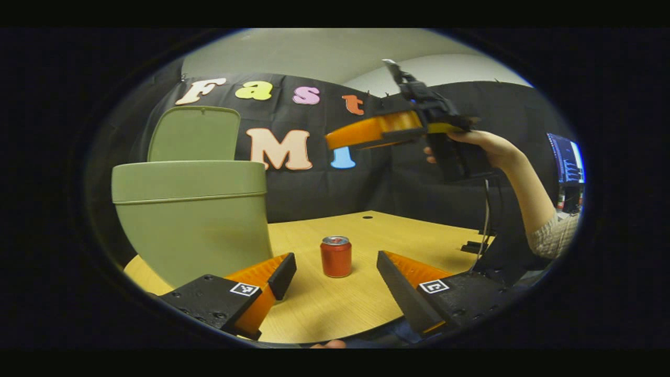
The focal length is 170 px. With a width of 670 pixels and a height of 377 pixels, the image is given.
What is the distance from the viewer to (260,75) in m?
0.790

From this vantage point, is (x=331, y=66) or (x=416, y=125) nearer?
(x=416, y=125)

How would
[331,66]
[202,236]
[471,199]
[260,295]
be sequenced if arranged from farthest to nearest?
[331,66], [471,199], [202,236], [260,295]

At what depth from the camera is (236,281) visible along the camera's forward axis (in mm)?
81

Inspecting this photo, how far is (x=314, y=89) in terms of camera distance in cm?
95.6

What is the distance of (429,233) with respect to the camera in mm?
588

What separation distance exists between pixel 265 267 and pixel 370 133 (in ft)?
0.560

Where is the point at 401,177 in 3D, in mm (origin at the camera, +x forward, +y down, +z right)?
(1033, -105, 447)

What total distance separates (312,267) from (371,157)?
2.976 feet

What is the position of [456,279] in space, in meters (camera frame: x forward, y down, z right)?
(0.065, 0.062, 0.074)

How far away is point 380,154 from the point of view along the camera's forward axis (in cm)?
110.2

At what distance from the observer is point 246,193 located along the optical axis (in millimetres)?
167

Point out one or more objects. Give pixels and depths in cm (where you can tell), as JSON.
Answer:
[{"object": "pale wooden tabletop", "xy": [361, 309], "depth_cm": 21.1}, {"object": "lit monitor", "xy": [568, 157]}, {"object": "upright red aluminium pop can", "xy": [336, 256], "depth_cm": 30.8}]

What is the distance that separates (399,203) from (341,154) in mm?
539

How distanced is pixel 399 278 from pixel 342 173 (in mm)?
956

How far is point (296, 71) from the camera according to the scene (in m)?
1.832

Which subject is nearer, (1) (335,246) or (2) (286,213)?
(1) (335,246)

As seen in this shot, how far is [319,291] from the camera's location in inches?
10.77
